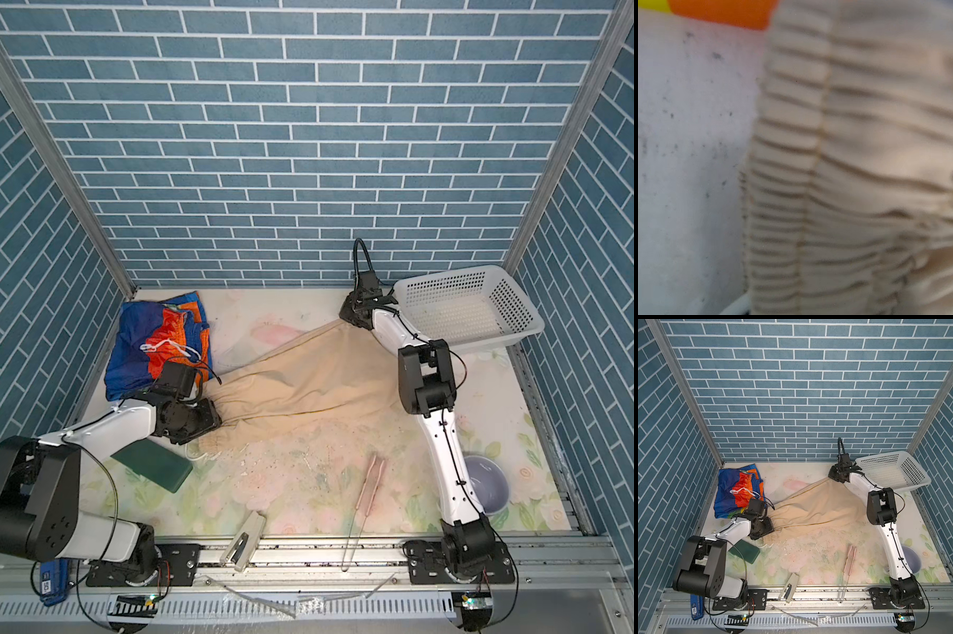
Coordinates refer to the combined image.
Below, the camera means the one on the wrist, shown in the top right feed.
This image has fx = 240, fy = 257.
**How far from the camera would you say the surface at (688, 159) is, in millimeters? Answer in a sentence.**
From the lens, the surface at (688, 159) is about 86 millimeters away.

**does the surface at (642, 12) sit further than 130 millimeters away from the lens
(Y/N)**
N

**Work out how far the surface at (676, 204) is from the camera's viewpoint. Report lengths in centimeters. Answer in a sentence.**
In camera coordinates, the surface at (676, 204) has a depth of 8.7 centimeters.

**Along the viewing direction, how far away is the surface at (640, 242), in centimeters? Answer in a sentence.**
The surface at (640, 242) lies at roughly 8.7 centimeters from the camera.

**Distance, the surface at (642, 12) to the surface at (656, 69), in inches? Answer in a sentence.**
From the surface at (642, 12) to the surface at (656, 69) it is 0.6 inches.

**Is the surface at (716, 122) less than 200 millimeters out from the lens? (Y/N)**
Y

